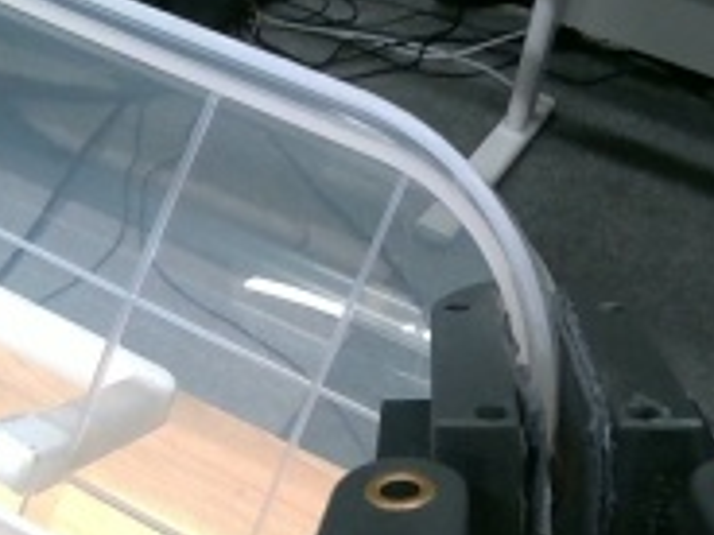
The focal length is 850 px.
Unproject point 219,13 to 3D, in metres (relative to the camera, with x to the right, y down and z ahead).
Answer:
(-0.261, -0.492, 1.695)

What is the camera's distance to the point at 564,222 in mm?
1478

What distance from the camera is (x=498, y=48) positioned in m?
1.83

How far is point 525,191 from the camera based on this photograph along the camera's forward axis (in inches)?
60.08

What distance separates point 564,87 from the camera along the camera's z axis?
178.5 cm

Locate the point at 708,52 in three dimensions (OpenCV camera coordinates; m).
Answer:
(0.605, -0.372, 1.402)

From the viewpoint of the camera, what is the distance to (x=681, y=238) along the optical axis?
1468mm

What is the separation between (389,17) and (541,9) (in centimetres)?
52.6

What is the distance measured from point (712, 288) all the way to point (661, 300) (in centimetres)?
10.5

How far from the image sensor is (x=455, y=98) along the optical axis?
1.70 meters

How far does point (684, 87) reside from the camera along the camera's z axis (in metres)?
1.83

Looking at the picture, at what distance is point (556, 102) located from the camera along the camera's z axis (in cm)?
173.5

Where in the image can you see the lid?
(83, 199)
